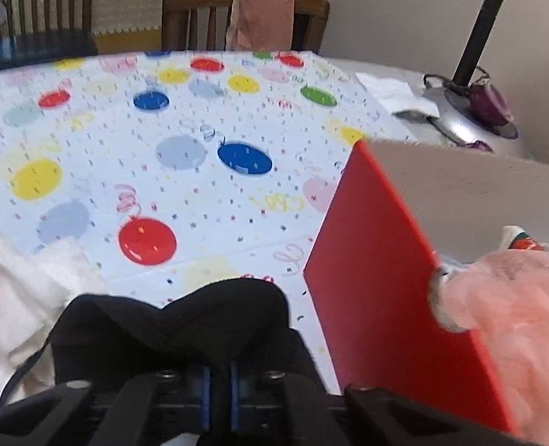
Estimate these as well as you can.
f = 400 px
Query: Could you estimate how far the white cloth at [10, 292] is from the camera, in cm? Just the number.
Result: 15.1
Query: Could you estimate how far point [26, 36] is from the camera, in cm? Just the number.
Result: 129.5
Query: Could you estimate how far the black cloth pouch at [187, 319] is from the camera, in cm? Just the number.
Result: 12.9
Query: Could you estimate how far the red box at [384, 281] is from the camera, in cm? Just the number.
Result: 18.1
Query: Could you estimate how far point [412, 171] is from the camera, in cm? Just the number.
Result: 22.9
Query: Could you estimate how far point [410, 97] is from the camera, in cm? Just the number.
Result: 53.1
